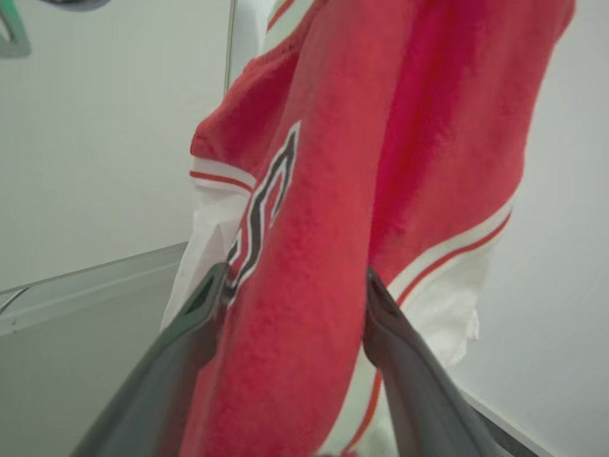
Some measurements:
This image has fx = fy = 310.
Tell me how far it is between the point at 144,59 and the point at 590,198. Report lengths in mm. 812
The point at 552,218 is how far from the point at 572,302 in mm? 146
If I'm looking through this camera, how far away is the point at 144,59 in mm? 614
Work out whether the point at 578,256 or the point at 499,423 is the more distant one. point at 499,423
Say the depth of the point at 572,302. Report lengths in mm. 504
